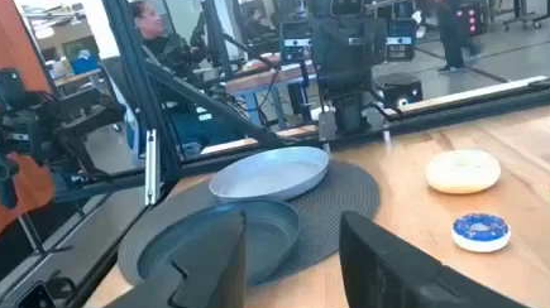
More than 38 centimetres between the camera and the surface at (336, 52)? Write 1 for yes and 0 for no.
1
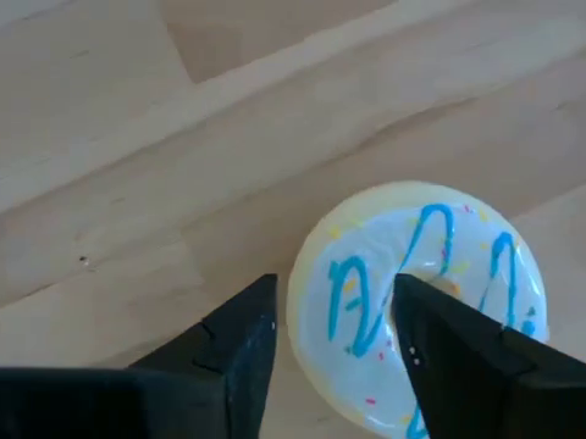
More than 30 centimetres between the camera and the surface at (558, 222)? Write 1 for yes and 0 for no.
0
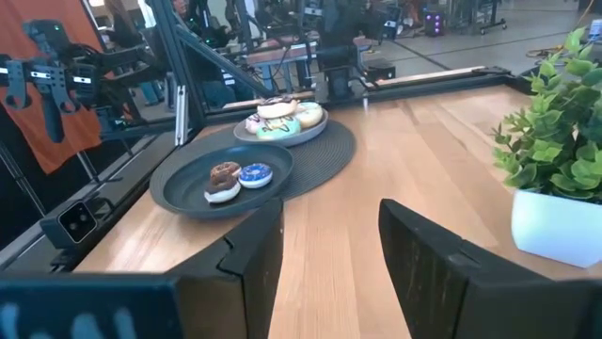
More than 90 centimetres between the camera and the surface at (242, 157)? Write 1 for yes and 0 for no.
0
